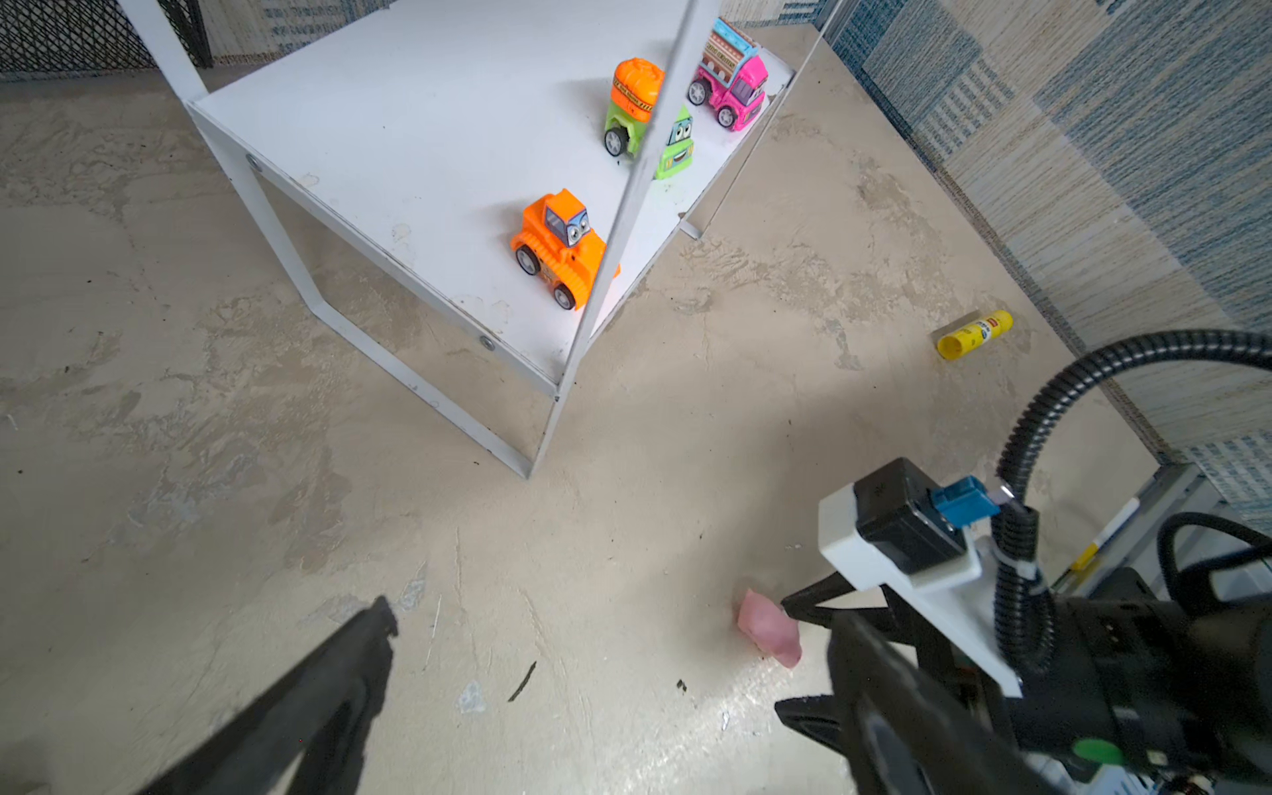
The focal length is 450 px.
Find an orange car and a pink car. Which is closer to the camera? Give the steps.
Orange car: pixel (560, 250), depth: about 18.3 cm
Pink car: pixel (733, 80), depth: about 25.5 cm
Comparison: 18.3 < 25.5
Answer: orange car
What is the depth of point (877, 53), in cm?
67.5
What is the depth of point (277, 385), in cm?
31.3
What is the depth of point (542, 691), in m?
0.283
